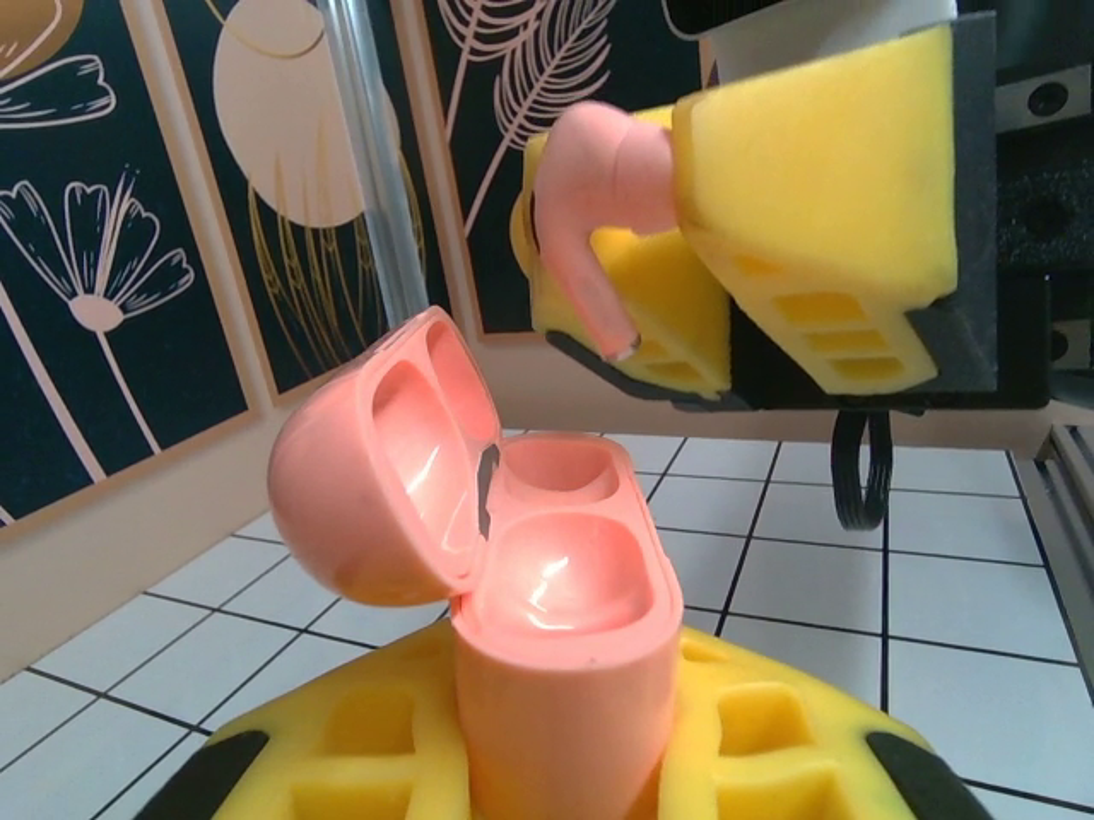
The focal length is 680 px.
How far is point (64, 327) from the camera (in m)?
0.546
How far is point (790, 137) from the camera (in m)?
0.077
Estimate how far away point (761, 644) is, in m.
0.431
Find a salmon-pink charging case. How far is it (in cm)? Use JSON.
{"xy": [404, 503], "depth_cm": 5.9}
